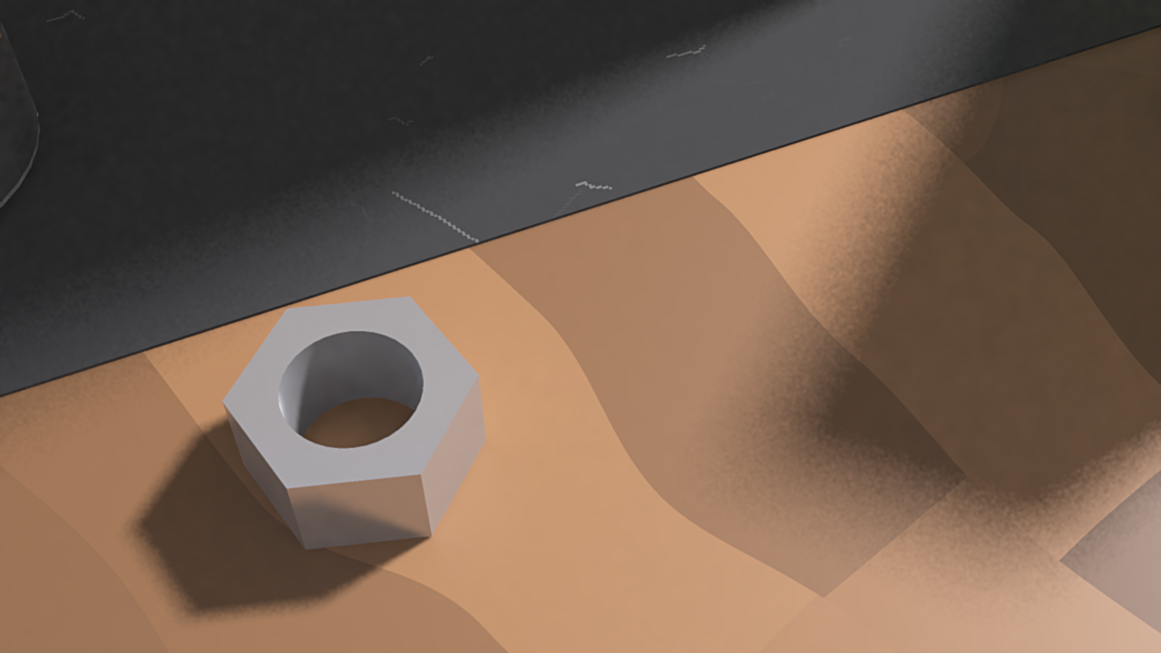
What distance separates the point at <414, 434> from the nut at <338, 372>? (Unit: mm) ~24 mm
Which is closer: the nut at <338, 372>, the point at <1146, 45>? the nut at <338, 372>
I'd like to know which is nearer the camera: the point at <414, 434> or the point at <278, 208>. the point at <414, 434>
